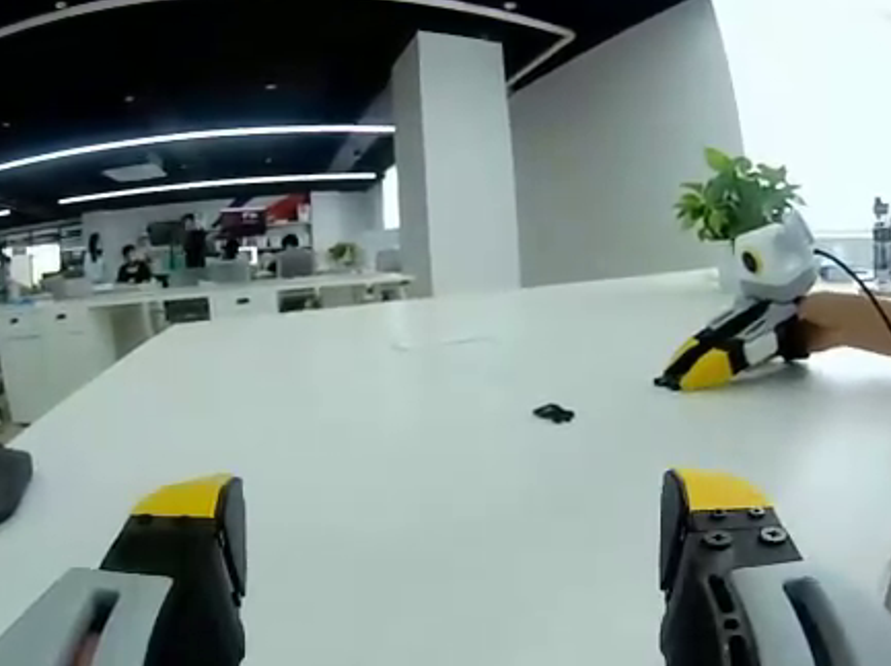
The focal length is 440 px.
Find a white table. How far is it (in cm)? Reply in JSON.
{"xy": [379, 461], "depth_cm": 27.2}
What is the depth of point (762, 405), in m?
0.27
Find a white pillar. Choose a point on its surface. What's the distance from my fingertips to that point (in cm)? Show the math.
Where the fingertips would meet: at (431, 449), depth ~ 12.4 cm
White pillar: at (455, 163), depth ~ 316.8 cm
Ahead = object depth - fingertip depth = 316.8 - 12.4 = 304.4 cm
Right of the fingertips ~ 11.7 cm
Down from the fingertips ~ -92.7 cm
Straight-line distance = sqrt(ahead**2 + right**2 + down**2) = sqrt(304.4**2 + 11.7**2 + (-92.7)**2) = 318.4 cm
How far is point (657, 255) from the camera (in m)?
2.67
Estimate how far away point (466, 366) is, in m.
0.49
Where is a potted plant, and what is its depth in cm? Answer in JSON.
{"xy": [735, 198], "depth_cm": 89.2}
